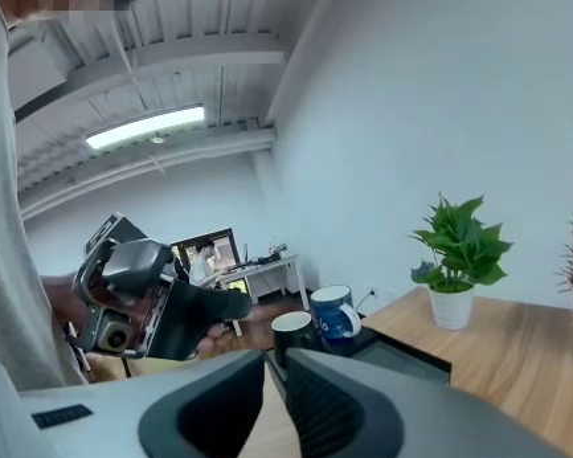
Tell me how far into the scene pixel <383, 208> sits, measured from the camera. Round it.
about 1.4 m
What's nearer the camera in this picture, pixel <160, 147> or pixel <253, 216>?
pixel <160, 147>
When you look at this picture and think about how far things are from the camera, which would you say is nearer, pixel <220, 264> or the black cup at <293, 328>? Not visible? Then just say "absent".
the black cup at <293, 328>
